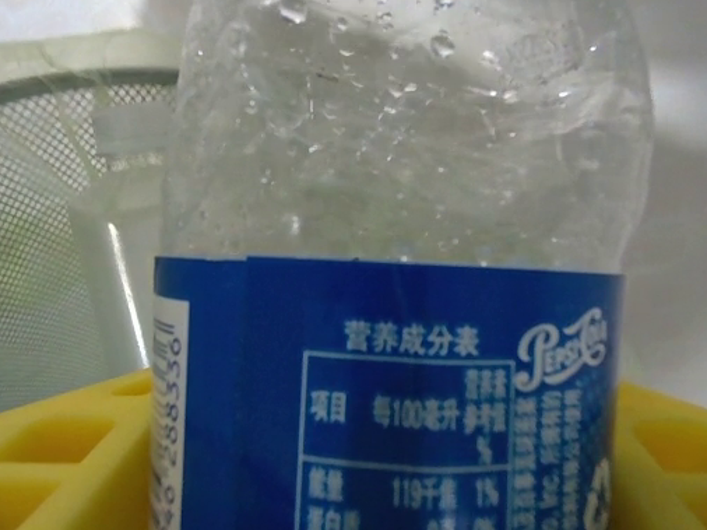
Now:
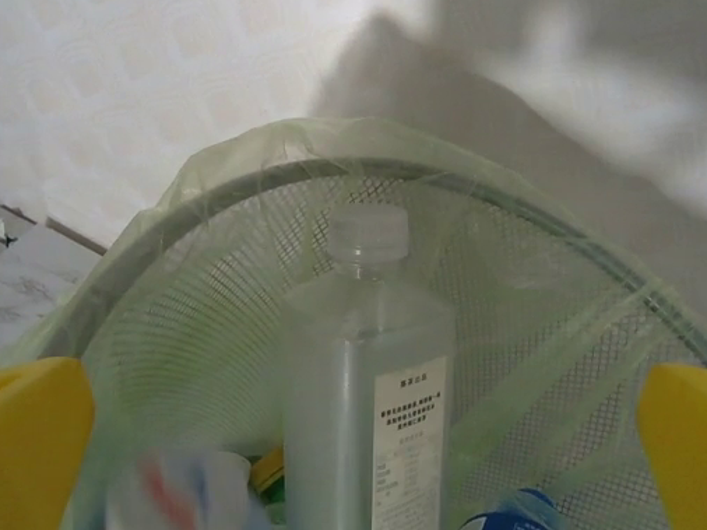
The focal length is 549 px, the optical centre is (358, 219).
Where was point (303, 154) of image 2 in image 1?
[42, 68]
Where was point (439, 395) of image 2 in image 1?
moved
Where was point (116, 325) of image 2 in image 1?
out of view
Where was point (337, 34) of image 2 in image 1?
out of view
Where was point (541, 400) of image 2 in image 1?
hidden
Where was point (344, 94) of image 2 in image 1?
[159, 24]
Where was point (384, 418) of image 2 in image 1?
moved
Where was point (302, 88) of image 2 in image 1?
[121, 24]
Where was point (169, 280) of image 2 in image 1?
out of view
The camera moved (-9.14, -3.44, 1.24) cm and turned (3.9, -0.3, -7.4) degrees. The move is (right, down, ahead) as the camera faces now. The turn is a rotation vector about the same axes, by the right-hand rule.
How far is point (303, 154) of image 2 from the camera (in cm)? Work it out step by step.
In image 1: (42, 68)
Lens distortion: small
Corrected for the turn = (42, 68) rotated by (-3.9, 0.3, 7.4) degrees = (71, 70)
Shift in x = 71 - 303 = -232 px
Pixels from centre = 71 - 358 = -287 px
Depth = (focal length * move right - pixels from centre * move ahead) / shift = (549 * (-9.14) - (-287) * 1.24) / (-232) = (-5017.86 - (-355.88)) / (-232) = -4661.98 / (-232) = 20.1 cm
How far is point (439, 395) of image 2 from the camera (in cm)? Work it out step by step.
In image 1: it moved, so can't triangulate
Depth by eye: about 20.7 cm
